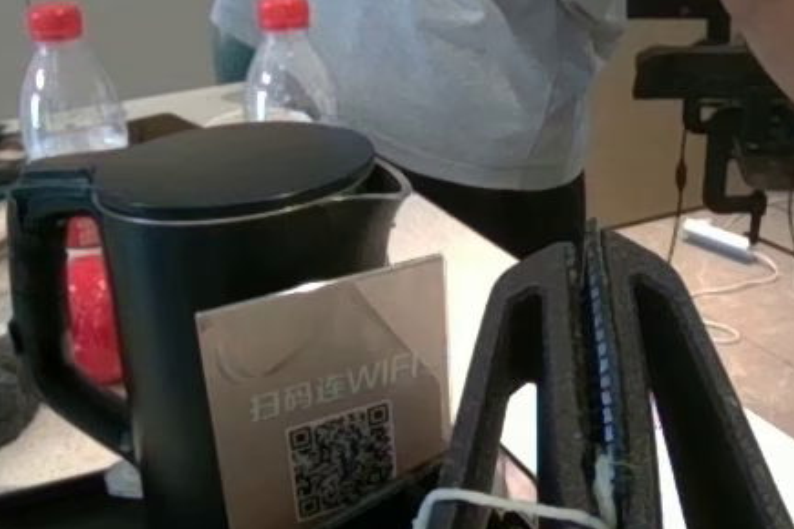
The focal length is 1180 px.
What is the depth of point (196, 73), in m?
2.279
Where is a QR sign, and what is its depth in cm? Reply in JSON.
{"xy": [342, 449], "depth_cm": 48.8}
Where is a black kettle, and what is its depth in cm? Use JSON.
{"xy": [243, 212], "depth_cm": 45.2}
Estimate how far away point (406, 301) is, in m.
0.471
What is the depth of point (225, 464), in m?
0.463
